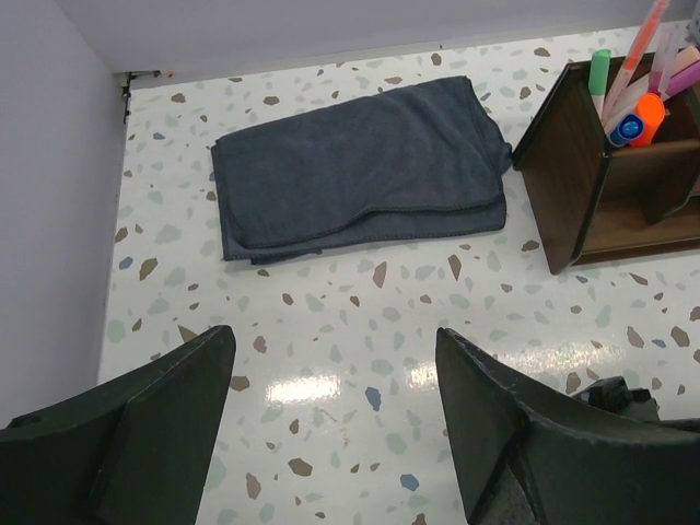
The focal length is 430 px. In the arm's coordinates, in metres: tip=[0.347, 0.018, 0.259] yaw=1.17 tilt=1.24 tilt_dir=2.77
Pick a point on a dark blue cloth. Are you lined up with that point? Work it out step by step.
Dark blue cloth: at (407, 163)
Where the gripper would land if it went straight down: (365, 402)
Offset right in the picture ≈ 0.046 m
Offset up in the picture ≈ 0.239 m
Picture right, in the arm's axes = (cos(yaw), sin(yaw)) = (cos(1.17), sin(1.17)) = (0.390, 0.921)
Picture up, in the arm's axes = (-sin(yaw), cos(yaw)) = (-0.921, 0.390)
Move = offset right × picture right + offset up × picture up = 0.046 × (0.390, 0.921) + 0.239 × (-0.921, 0.390) = (-0.202, 0.136) m
New position = tip + move = (0.347, 0.018) + (-0.202, 0.136) = (0.145, 0.154) m
Distance to move = √((-0.202)² + 0.136²) = 0.244 m
Lined up (within 0.02 m)? 0.244 ≥ 0.02, so no
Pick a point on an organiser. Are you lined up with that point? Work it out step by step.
Organiser: at (608, 202)
Where the gripper would land if it went straight down: (365, 402)
Offset right in the picture ≈ 0.224 m
Offset up in the picture ≈ 0.168 m
Picture right, in the arm's axes = (cos(yaw), sin(yaw)) = (cos(1.17), sin(1.17)) = (0.390, 0.921)
Picture up, in the arm's axes = (-sin(yaw), cos(yaw)) = (-0.921, 0.390)
Move = offset right × picture right + offset up × picture up = 0.224 × (0.390, 0.921) + 0.168 × (-0.921, 0.390) = (-0.067, 0.272) m
New position = tip + move = (0.347, 0.018) + (-0.067, 0.272) = (0.280, 0.290) m
Distance to move = √((-0.067)² + 0.272²) = 0.280 m
Lined up (within 0.02 m)? 0.280 ≥ 0.02, so no
